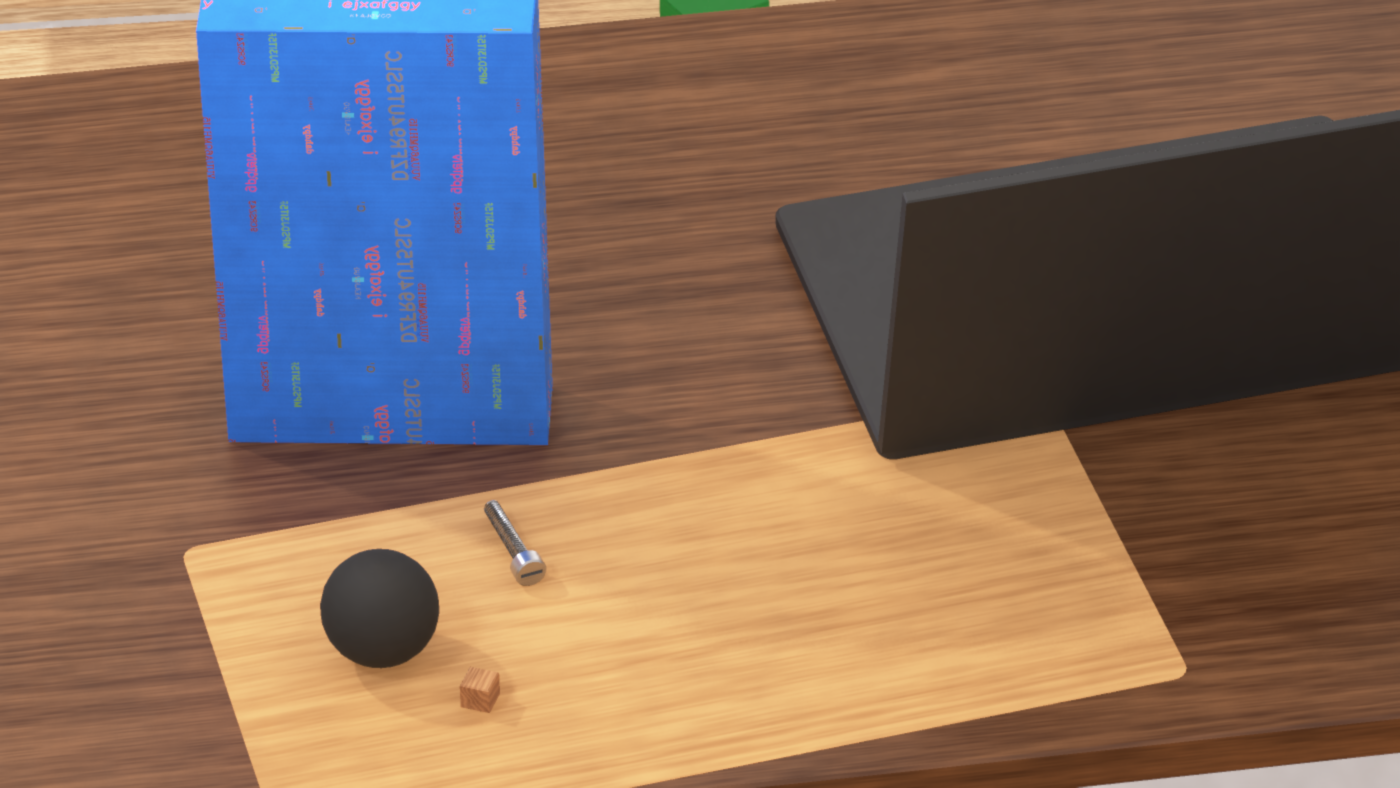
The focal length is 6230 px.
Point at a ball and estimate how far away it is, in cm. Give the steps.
Pixel: (379, 608)
Edges: (320, 608), (438, 608)
Apparent size = 438 - 320 = 118 px
Physical size ≈ 6.6 cm
Distance from the camera = focal length * physical size / apparent size = 6230 * 6.6 / 118 = 348.5 cm
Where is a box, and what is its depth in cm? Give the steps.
Pixel: (378, 219)
Edges: (212, 228), (545, 216)
Apparent size = sqrt((545 - 212)^2 + (228 - 216)^2) = 333 px
Physical size ≈ 19.1 cm
Distance from the camera = focal length * physical size / apparent size = 6230 * 19.1 / 333 = 357.3 cm
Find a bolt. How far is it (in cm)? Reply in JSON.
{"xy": [523, 558], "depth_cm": 353.8}
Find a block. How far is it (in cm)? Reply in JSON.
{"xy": [479, 689], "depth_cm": 345.4}
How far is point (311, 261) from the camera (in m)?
3.568
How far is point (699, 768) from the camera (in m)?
3.425
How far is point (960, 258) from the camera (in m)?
3.503
